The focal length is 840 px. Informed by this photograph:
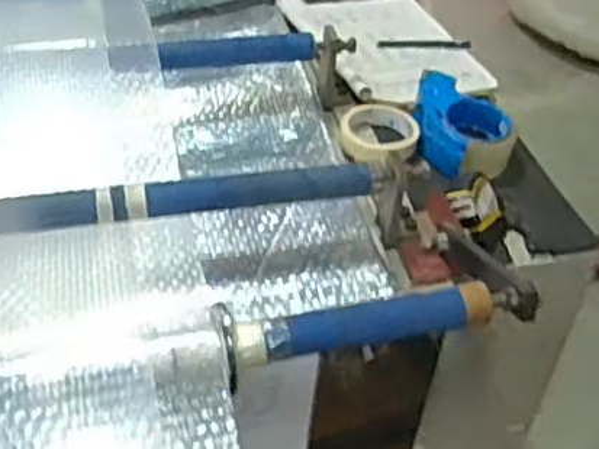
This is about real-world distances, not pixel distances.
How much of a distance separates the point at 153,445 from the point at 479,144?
1.839 feet

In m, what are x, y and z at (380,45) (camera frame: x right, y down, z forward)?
(0.116, -0.257, 1.208)

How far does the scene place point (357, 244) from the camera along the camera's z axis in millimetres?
884

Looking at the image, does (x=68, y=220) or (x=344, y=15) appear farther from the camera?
(x=344, y=15)

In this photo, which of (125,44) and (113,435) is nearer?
(113,435)

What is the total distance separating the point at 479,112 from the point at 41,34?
0.54 m

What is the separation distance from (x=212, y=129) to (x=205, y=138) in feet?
0.06

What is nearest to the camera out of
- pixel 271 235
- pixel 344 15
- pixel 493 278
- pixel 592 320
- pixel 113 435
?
pixel 113 435

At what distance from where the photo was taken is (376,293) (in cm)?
84.6

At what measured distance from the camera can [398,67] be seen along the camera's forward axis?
47.08 inches

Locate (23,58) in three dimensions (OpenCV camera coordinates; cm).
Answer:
(-31.5, -19.0, 95.3)

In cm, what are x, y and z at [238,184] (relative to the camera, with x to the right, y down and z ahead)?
(-5.9, -3.9, 81.1)

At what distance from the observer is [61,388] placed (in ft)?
2.07

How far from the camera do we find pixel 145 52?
96.4 cm

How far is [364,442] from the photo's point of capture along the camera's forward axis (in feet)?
3.39

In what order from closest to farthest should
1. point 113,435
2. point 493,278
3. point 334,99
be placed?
point 113,435
point 493,278
point 334,99

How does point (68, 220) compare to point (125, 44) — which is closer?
point (68, 220)

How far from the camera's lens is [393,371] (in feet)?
3.06

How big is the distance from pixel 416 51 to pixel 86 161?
0.55 metres

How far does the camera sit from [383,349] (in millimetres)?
898

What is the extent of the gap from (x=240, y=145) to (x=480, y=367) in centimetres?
38.8

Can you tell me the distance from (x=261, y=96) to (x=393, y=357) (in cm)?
38.7

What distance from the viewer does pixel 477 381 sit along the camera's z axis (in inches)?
40.29
